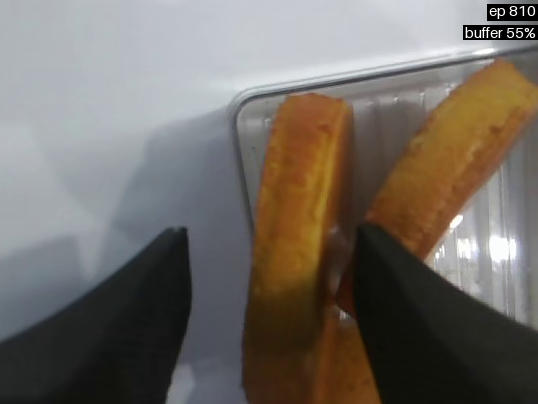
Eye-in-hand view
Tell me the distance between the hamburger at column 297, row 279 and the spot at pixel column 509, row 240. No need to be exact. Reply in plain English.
The Euclidean distance from the hamburger at column 297, row 279 to the spot at pixel column 509, row 240 measures 6 inches.
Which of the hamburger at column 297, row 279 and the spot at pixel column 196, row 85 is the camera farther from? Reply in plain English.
Of the hamburger at column 297, row 279 and the spot at pixel column 196, row 85, the one with the larger depth is the spot at pixel column 196, row 85.
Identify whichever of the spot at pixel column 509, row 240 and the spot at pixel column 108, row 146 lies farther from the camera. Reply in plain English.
Of the spot at pixel column 509, row 240 and the spot at pixel column 108, row 146, the more distant from the viewpoint is the spot at pixel column 509, row 240.
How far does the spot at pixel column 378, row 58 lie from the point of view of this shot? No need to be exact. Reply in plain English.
The estimated depth of the spot at pixel column 378, row 58 from the camera is 7 inches.
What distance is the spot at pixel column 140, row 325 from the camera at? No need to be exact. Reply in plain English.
From the viewpoint of this photo, the spot at pixel column 140, row 325 is 3 inches away.
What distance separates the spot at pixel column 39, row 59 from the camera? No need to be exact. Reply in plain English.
The camera sees the spot at pixel column 39, row 59 at a depth of 7 inches.
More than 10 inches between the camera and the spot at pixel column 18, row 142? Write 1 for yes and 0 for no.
0
